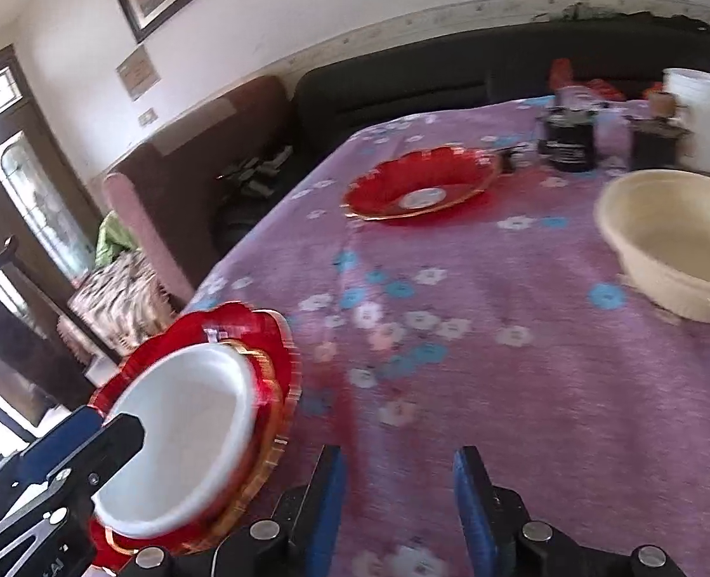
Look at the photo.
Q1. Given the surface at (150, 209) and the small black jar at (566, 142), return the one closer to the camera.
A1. It's the small black jar at (566, 142).

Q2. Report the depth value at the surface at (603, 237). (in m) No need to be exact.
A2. About 0.26 meters from the camera.

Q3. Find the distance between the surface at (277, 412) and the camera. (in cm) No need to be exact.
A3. Maybe 19 centimeters.

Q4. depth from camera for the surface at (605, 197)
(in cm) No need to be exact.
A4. I'd say 22 centimeters.

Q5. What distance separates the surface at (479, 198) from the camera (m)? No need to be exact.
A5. That's 0.36 meters.

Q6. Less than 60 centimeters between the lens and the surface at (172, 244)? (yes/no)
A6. no

